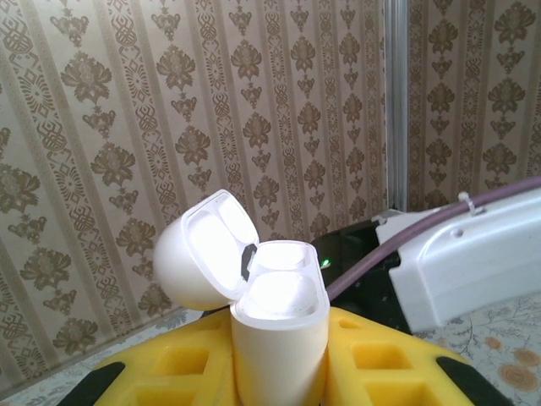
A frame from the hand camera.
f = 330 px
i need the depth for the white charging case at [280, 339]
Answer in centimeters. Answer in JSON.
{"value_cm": 6.1}
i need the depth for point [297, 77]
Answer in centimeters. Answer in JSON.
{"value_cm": 71.0}
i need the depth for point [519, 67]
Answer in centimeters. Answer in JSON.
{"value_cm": 64.3}
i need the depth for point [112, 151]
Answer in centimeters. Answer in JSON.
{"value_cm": 54.0}
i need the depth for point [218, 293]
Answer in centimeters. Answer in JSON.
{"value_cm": 6.3}
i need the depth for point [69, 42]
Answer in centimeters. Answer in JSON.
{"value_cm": 47.6}
